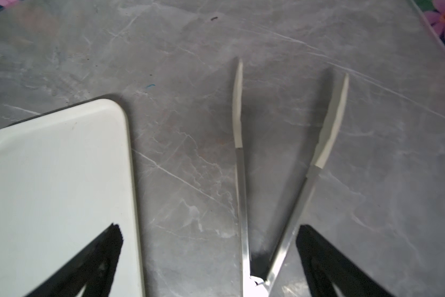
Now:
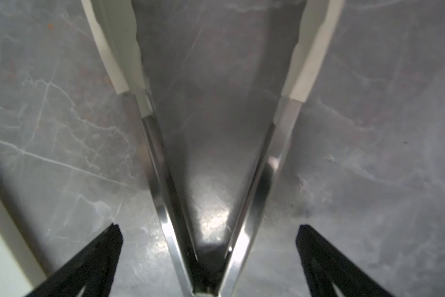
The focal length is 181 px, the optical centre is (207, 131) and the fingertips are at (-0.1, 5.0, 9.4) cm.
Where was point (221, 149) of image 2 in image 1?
[274, 189]
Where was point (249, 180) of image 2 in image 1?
[288, 210]
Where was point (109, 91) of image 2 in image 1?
[218, 145]
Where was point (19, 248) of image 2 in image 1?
[137, 225]
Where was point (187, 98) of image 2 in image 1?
[259, 157]
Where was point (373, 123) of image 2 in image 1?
[359, 190]
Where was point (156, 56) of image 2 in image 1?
[247, 134]
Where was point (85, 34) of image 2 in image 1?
[214, 117]
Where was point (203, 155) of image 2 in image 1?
[262, 191]
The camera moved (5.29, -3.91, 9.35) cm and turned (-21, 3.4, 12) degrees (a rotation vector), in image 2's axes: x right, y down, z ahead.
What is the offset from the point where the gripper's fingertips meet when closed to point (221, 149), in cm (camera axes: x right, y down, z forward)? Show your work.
Match in image 1: (274, 189)
Lens distortion: small
With the camera's turn undone = (274, 189) rotated by (21, -3.4, -12) degrees = (263, 108)
Disparity in x = 263 - 221 = 42 px
Pixels from centre = 263 - 207 = 56 px
Depth = (focal length * move right - pixels from centre * move ahead) / disparity = (181 * 5.29 - 56 * 9.35) / 42 = (957.49 - 523.6) / 42 = 433.89 / 42 = 10.3 cm
Right of the camera = (x - centre x) * depth / focal length = (221 - 207) * 10.3 / 181 = 0.8 cm
Down from the camera = (y - centre y) * depth / focal length = (149 - 131) * 10.3 / 181 = 1.0 cm
Offset = (right, down, depth) - fingertips = (0.8, 1.0, 10.3) - (-0.1, 5.0, 9.4) = (0.9, -4.0, 0.9) cm
Between the fingers? no
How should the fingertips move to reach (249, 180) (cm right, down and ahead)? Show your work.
Match in image 1: (288, 210)
Lens distortion: small
With the camera's turn undone = (288, 210) rotated by (21, -3.4, -12) degrees = (277, 123)
Disparity in y = 123 - 180 = -57 px
Pixels from centre = 123 - 131 = -8 px
Depth = (focal length * move down - pixels from centre * move ahead) / disparity = (181 * (-3.91) - (-8) * 9.35) / (-57) = (-707.71 - (-74.8)) / (-57) = -632.91 / (-57) = 11.1 cm
Right of the camera ~ 2.5 cm
Down from the camera ~ 2.8 cm
Offset = (right, down, depth) - fingertips = (2.5, 2.8, 11.1) - (-0.1, 5.0, 9.4) = (2.6, -2.2, 1.7) cm
Between the fingers? no
